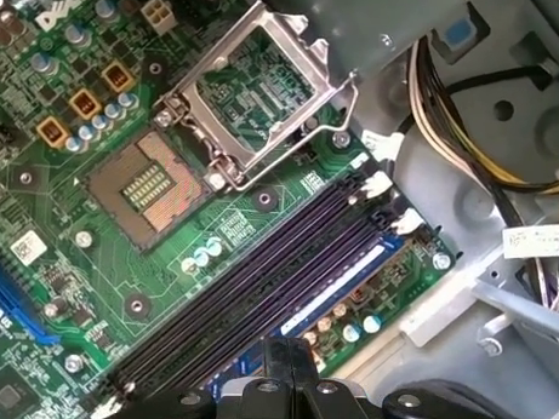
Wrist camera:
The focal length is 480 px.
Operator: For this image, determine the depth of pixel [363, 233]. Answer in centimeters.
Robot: Roughly 21.3 centimeters.
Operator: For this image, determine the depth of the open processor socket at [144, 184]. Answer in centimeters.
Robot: Roughly 20.9 centimeters.
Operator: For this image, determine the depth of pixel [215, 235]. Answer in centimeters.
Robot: Roughly 21.4 centimeters.
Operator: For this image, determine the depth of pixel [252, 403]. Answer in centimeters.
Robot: Roughly 10.5 centimeters.
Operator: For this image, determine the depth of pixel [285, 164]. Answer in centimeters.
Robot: Roughly 21.4 centimeters.
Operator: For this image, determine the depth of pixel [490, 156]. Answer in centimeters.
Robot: Roughly 23.2 centimeters.
